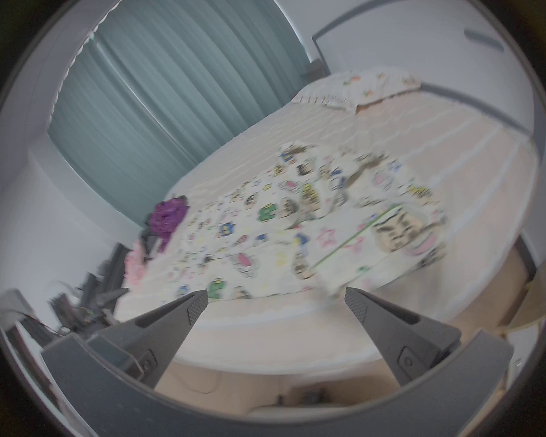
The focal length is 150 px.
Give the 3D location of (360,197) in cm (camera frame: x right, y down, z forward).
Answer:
(14.1, -3.4, 21.4)

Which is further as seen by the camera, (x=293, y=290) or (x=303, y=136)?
(x=303, y=136)

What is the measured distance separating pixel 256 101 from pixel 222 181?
119.5cm

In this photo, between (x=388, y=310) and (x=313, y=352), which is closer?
(x=388, y=310)

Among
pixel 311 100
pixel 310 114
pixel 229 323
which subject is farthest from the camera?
pixel 311 100

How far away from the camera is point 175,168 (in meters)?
1.49

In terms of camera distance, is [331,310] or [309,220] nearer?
[331,310]

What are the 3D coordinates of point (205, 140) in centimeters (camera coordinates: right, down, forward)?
(-71.7, -83.5, 137.5)

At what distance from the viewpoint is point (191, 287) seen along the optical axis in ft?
0.92

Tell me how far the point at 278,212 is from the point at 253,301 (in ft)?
0.56

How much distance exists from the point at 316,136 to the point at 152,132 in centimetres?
174.6

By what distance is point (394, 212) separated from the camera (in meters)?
0.15

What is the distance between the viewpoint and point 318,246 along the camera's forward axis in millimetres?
191

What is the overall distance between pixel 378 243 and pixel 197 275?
33.4 centimetres

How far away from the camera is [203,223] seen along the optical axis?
1.445 ft

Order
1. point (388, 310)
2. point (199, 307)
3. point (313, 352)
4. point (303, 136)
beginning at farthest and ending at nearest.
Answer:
point (303, 136), point (313, 352), point (199, 307), point (388, 310)

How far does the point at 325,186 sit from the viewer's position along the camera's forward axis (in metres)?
0.24

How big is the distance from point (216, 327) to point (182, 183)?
129.2 centimetres

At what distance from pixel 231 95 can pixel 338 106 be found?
1212 mm

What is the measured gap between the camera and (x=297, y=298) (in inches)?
6.89

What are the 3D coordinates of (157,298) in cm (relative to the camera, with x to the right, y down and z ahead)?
(-36.0, 24.7, 35.0)

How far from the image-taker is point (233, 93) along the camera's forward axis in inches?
44.33

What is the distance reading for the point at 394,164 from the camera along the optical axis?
202 mm
